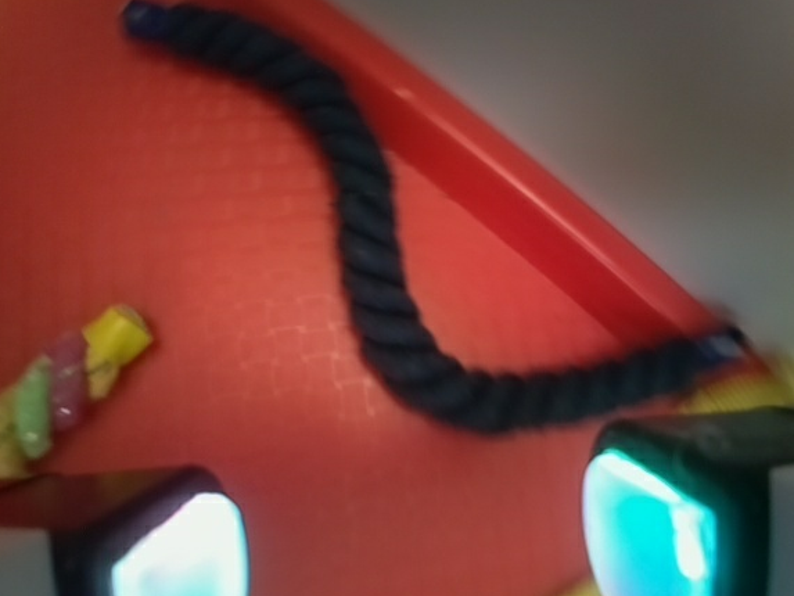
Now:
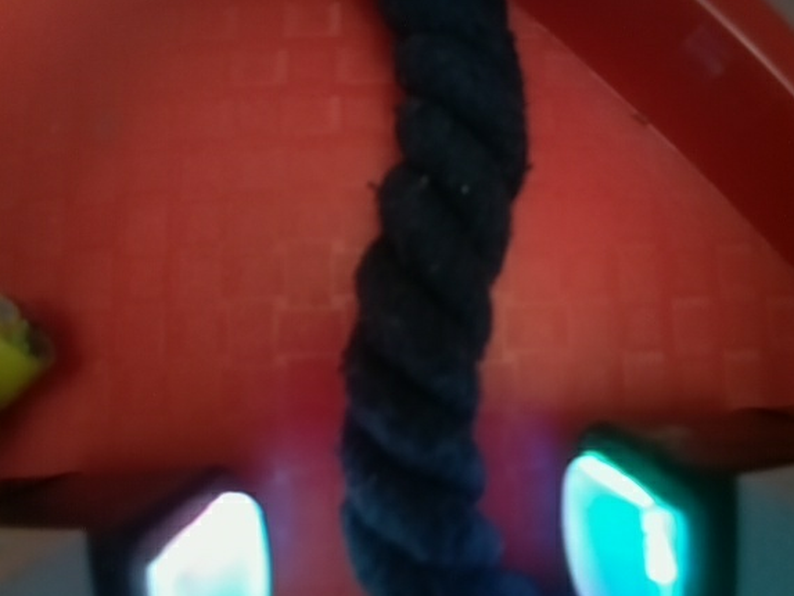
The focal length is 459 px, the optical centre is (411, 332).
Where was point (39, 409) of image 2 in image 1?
[138, 369]
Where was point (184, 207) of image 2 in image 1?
[212, 257]
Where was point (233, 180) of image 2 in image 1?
[237, 242]
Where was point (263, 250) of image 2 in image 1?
[257, 277]
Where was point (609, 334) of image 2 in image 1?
[436, 306]
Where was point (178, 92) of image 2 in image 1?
[201, 196]
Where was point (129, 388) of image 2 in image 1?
[190, 353]
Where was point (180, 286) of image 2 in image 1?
[214, 298]
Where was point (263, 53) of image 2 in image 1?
[247, 173]
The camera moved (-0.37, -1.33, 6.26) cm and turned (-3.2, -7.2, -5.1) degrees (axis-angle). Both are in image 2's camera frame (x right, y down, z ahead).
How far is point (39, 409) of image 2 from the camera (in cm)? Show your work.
Same point in image 1: (138, 369)
Lens distortion: too large to triangulate
Depth ≈ 6.0 cm
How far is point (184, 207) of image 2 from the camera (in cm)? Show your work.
Same point in image 1: (212, 257)
Lens distortion: small
Corrected for the turn = (212, 257) rotated by (3.2, 7.2, 5.1) degrees = (284, 220)
Shift in x = 284 - 184 = 100 px
Pixels from centre = 284 - 411 = -127 px
Depth = (focal length * move right - pixels from centre * move ahead) / shift = (459 * (-0.37) - (-127) * 6.26) / 100 = (-169.83 - (-795.02)) / 100 = 625.19 / 100 = 6.3 cm
